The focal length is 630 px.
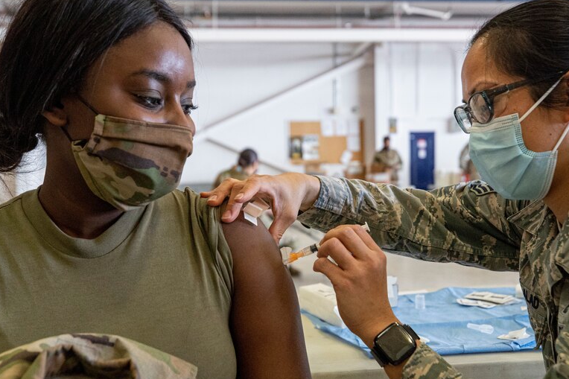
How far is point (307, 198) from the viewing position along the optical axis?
164 cm

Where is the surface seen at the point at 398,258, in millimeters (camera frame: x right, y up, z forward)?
(1340, -809, 7369)

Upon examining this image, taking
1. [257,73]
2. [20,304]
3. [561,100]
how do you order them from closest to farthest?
1. [20,304]
2. [561,100]
3. [257,73]

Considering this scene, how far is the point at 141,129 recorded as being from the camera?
1.07m

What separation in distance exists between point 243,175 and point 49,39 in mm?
4703

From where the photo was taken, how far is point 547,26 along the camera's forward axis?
121 cm

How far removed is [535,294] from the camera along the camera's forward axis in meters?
1.33

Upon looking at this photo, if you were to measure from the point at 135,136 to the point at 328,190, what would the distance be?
2.34 feet

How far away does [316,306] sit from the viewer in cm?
199

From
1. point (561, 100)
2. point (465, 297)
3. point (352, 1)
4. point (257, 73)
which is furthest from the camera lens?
point (257, 73)

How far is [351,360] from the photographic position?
1.59 metres

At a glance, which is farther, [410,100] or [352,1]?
[410,100]

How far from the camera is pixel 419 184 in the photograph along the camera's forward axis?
34.8 ft

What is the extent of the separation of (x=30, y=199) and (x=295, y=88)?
9.35 meters

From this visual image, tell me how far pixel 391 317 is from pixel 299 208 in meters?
0.50

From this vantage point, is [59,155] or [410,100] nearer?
[59,155]

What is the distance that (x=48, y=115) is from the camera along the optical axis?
112cm

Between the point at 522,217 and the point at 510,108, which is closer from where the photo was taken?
the point at 510,108

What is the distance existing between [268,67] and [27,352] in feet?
32.5

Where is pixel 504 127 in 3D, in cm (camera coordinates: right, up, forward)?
(44, 12, 127)

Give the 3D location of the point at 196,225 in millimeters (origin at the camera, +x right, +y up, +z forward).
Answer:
(-168, -70, 1198)

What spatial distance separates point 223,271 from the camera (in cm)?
116

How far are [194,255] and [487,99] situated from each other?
66 cm
